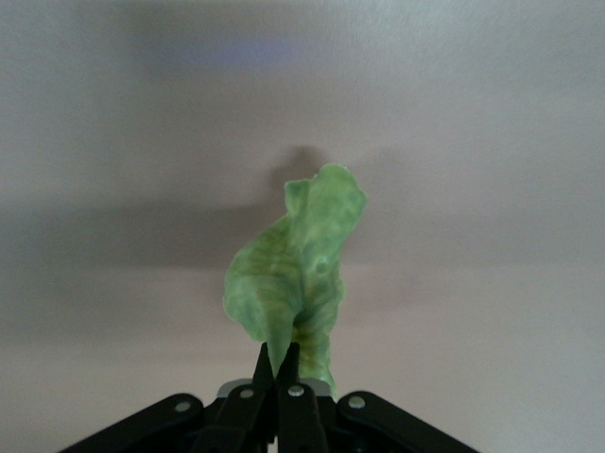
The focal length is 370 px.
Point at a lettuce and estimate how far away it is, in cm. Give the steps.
Location: (285, 288)
Endpoints: (272, 369), (306, 179)
Apparent size = √((306 - 272)² + (369 - 179)²) = 193 px
Actual size ≈ 8.0 cm
Depth = focal length · actual size / apparent size = 370 · 8.0 / 193 = 15.3 cm
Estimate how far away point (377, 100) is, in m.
0.18
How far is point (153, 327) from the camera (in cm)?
25.2
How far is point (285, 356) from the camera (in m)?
0.14
